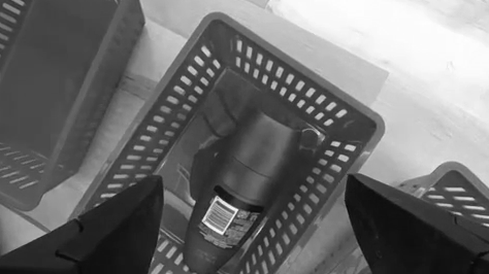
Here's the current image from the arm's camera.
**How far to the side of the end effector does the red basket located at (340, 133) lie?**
58 millimetres right.

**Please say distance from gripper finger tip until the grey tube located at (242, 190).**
~82 millimetres.

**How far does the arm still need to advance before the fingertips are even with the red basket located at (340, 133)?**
~101 millimetres.

